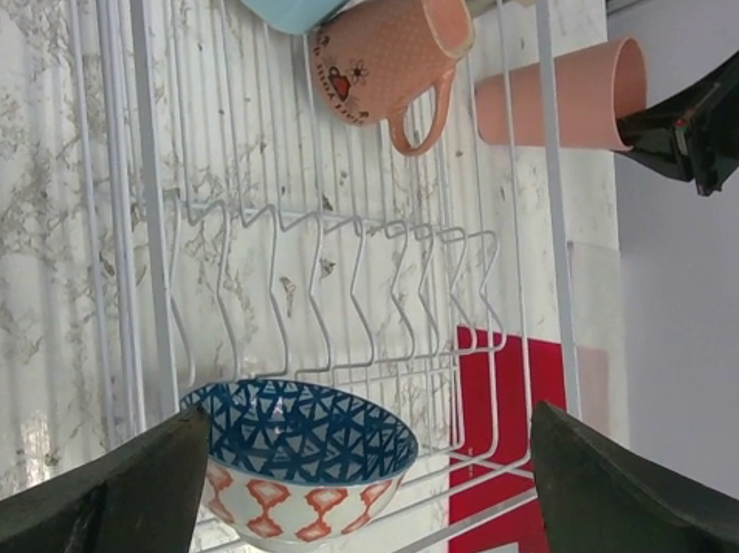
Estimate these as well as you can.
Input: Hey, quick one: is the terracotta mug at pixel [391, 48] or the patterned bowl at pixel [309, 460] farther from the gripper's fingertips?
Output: The terracotta mug
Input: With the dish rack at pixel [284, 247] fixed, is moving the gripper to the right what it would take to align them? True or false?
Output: False
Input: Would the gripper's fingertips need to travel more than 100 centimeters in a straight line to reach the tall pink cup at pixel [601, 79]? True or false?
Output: False
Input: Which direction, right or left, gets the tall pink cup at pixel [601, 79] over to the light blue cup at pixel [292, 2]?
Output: Left
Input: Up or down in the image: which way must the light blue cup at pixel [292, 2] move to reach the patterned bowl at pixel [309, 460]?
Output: Down
